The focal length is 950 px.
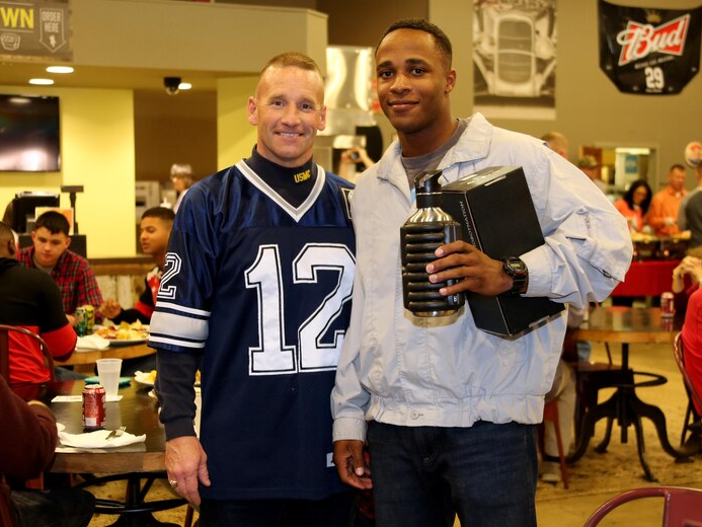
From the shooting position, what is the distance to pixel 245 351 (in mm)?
2229

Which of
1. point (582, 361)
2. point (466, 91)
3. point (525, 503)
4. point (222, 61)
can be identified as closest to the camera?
point (525, 503)

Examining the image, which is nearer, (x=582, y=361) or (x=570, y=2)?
(x=582, y=361)

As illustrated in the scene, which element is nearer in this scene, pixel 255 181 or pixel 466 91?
pixel 255 181

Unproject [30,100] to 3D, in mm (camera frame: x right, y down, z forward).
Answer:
(-3659, -1859, 10804)

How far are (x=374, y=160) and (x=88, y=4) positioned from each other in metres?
3.96

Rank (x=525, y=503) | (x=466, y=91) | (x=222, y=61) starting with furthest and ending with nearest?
1. (x=466, y=91)
2. (x=222, y=61)
3. (x=525, y=503)

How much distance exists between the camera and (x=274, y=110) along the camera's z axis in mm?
2339

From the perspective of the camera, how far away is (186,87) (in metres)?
11.4

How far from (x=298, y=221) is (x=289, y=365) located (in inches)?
13.9

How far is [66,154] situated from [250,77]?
245 centimetres

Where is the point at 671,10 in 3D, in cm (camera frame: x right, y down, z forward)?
(504, -398, 1503)

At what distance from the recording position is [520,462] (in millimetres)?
2008

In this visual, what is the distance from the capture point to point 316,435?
2278mm

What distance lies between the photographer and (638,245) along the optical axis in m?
11.3

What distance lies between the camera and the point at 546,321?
206 cm

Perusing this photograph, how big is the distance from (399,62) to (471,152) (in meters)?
0.26

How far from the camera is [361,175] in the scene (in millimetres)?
2333

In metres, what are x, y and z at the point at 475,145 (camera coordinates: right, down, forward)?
(0.28, -0.26, 2.11)

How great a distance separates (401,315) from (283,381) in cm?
36

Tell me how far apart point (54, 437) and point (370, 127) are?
9.53 m

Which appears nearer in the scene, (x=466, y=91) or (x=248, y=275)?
(x=248, y=275)

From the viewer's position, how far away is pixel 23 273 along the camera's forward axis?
4282 mm
